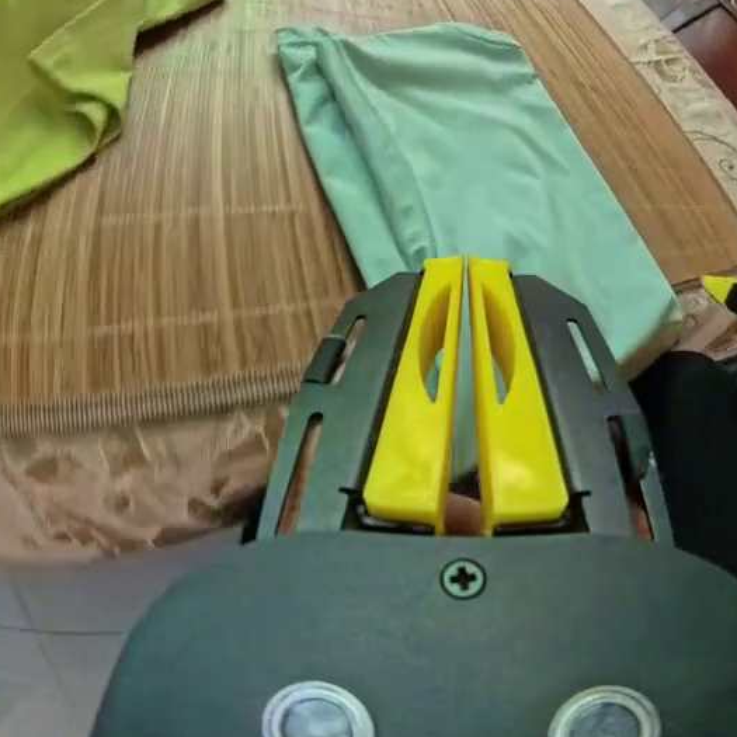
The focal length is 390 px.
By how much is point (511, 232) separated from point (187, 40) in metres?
0.61

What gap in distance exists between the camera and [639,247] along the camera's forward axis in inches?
21.99

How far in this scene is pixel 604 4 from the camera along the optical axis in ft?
3.30

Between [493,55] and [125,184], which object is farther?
[493,55]

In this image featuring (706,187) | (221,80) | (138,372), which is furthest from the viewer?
(706,187)

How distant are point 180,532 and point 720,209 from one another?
56.79 inches

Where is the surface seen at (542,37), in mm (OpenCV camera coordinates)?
(463, -943, 782)

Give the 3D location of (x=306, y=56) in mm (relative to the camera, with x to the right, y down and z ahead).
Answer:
(-122, -456, 479)

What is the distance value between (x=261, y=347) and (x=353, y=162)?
0.25 meters

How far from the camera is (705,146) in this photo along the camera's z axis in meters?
0.87

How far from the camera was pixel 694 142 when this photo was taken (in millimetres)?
885

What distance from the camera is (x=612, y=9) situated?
0.99m

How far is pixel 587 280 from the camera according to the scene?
1.648 ft

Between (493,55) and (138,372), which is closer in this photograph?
(138,372)

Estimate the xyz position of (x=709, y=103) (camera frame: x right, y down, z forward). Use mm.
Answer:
(1269, -958, 865)

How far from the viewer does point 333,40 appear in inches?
19.00

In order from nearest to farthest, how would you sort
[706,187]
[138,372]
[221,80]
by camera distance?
1. [138,372]
2. [221,80]
3. [706,187]

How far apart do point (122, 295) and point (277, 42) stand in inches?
19.08

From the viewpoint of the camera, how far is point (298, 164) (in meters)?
0.46

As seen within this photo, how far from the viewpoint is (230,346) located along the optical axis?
0.39 metres

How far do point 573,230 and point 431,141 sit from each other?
264 mm

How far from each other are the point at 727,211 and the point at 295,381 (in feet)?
4.29

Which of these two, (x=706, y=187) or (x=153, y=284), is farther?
(x=706, y=187)
